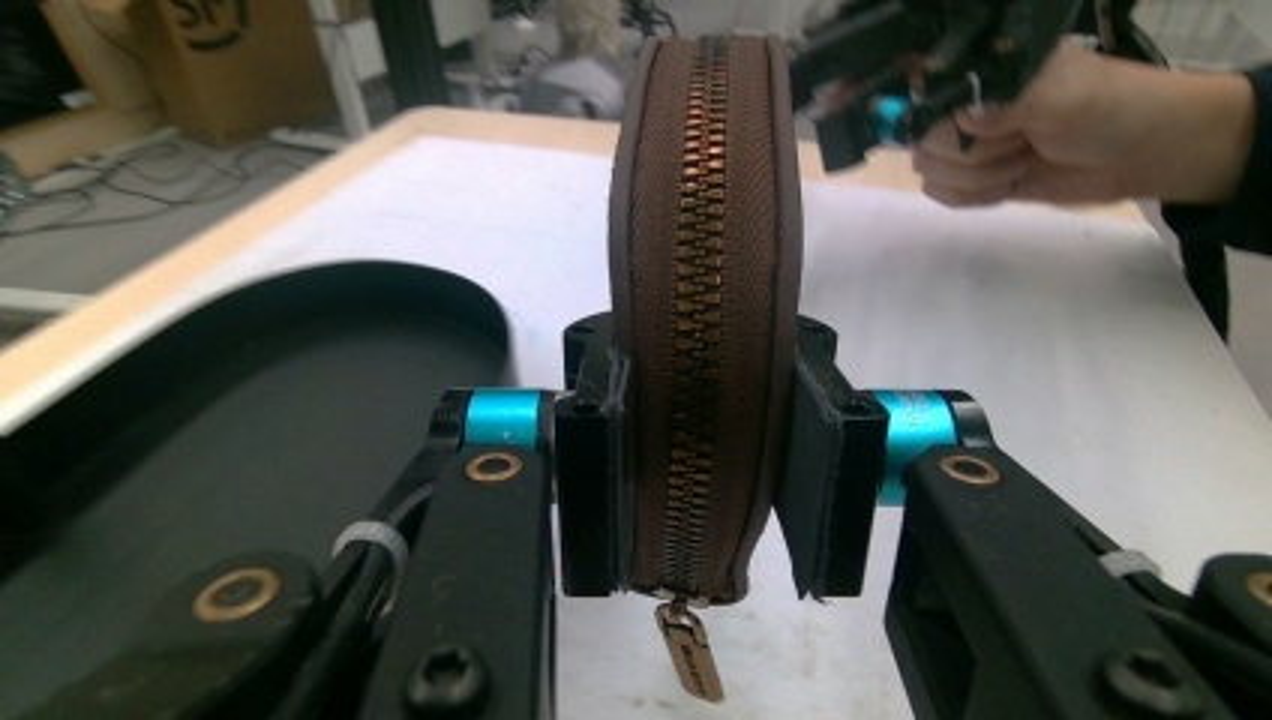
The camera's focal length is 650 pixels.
The width across the brown zippered pouch at [703, 193] works out to 24 millimetres.
In camera coordinates, the brown zippered pouch at [703, 193] has a depth of 86 millimetres.
End to end, the brown zippered pouch at [703, 193] spans about 88 millimetres.
